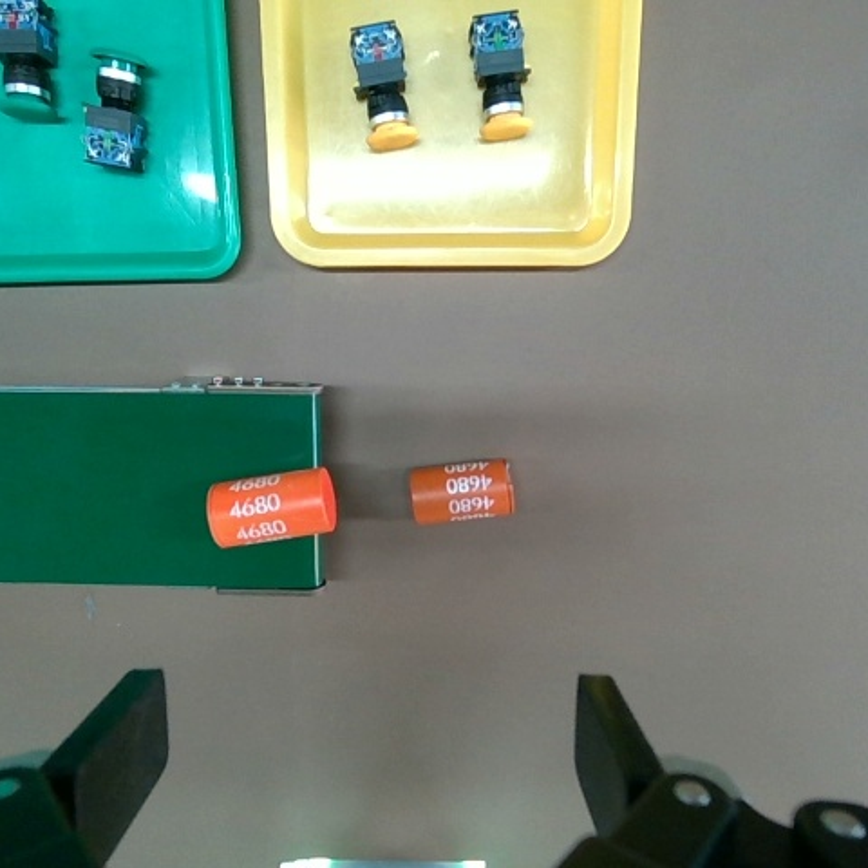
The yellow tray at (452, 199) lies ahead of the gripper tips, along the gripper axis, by 39.7 centimeters.
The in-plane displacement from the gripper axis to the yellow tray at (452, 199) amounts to 3.7 centimeters to the right and 19.7 centimeters up.
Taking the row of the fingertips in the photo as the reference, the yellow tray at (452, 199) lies above it.
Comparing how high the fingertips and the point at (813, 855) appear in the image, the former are higher.
